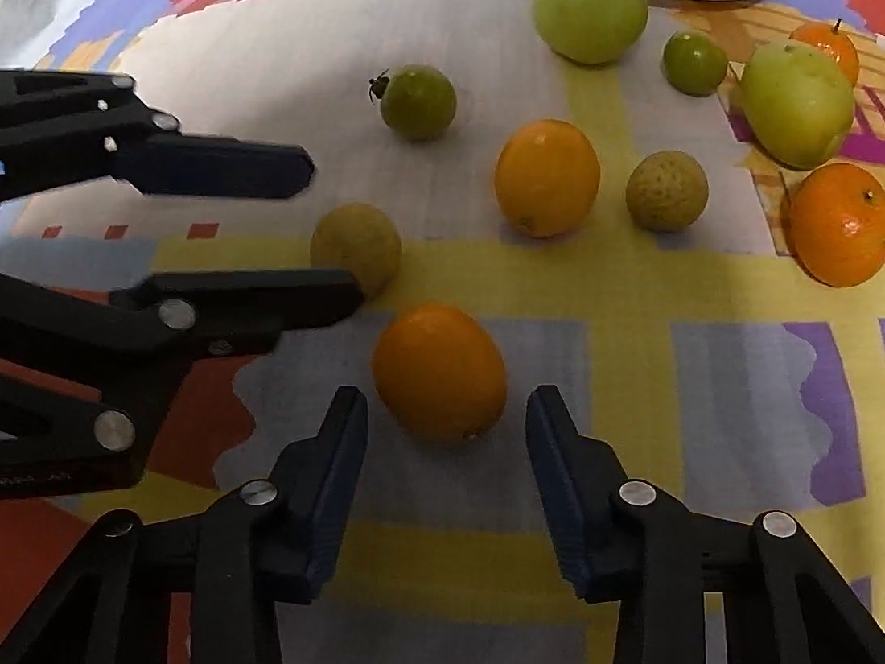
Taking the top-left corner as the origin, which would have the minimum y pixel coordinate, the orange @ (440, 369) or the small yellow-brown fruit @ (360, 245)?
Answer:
the small yellow-brown fruit
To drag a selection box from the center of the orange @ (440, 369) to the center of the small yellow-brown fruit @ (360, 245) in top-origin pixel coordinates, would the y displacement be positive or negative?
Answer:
negative
